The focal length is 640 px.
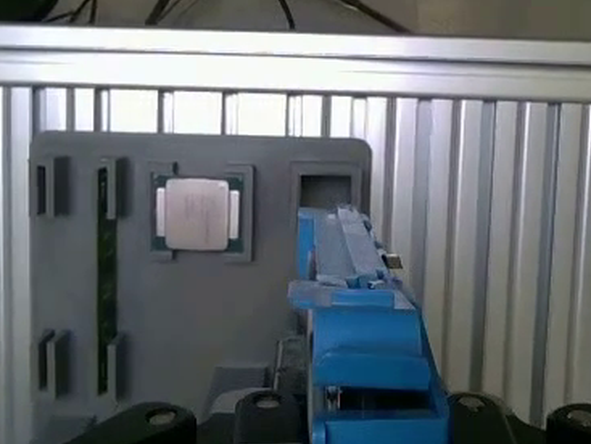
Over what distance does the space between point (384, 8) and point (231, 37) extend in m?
0.87

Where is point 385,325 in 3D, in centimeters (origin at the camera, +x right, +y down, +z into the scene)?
(1.7, 1.9, 12.1)

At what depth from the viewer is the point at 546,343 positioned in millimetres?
406

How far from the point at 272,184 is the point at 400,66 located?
0.11m

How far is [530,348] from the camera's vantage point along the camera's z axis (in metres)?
0.41

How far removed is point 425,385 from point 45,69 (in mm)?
344

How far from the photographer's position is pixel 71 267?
39.4 cm

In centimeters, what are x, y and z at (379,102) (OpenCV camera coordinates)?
(5.1, -7.4, 38.7)

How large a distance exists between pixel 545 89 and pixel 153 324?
28.1 centimetres

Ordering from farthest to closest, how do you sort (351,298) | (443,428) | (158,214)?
(158,214) > (351,298) > (443,428)

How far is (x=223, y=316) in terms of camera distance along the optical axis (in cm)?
39.8

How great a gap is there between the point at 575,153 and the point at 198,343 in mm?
261

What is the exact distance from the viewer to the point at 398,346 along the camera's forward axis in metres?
0.12

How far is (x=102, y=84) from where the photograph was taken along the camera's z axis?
0.39 meters

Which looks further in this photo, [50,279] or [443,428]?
[50,279]

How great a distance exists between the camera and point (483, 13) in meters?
1.18

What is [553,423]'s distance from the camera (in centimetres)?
11.7

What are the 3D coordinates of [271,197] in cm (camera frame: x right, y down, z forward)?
(-1.5, -1.5, 38.6)

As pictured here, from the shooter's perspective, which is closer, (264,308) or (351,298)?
(351,298)

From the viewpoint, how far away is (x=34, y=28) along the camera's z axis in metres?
0.38

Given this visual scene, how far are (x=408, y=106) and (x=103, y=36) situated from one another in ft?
0.63

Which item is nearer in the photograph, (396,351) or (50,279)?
(396,351)

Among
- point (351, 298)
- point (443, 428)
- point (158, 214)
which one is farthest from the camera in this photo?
point (158, 214)
